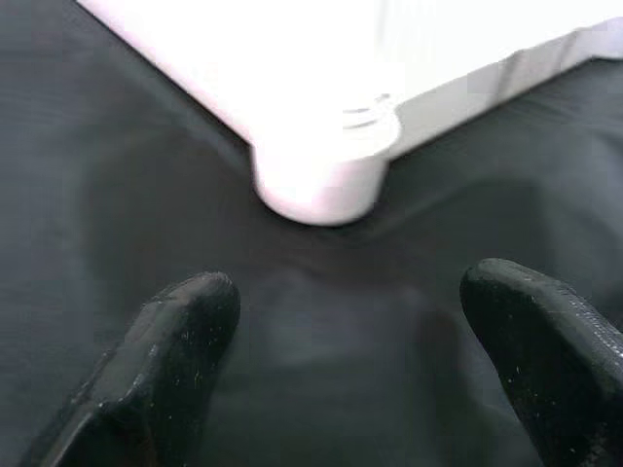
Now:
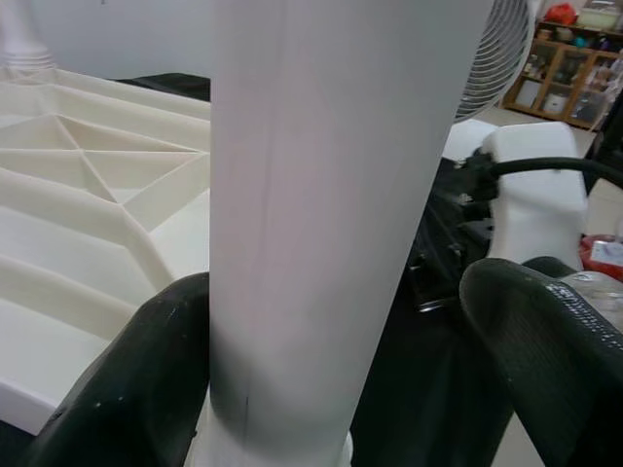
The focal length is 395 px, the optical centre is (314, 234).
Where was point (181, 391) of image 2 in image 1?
on the gripper
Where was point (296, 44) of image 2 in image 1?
out of view
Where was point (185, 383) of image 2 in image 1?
on the gripper
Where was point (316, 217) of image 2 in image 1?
out of view
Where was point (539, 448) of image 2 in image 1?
on the gripper
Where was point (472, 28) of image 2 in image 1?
out of view
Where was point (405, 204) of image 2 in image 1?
out of view
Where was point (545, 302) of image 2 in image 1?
on the gripper
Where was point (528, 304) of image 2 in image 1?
on the gripper
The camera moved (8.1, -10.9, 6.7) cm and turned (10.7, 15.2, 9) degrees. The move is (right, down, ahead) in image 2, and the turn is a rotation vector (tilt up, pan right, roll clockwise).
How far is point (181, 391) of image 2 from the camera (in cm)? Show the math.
Match in image 1: it moves with the camera, so can't triangulate
Depth by eye ≈ 6.6 cm
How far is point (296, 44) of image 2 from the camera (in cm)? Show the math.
Match in image 1: out of view, so can't triangulate
Depth by eye ≈ 4.9 cm
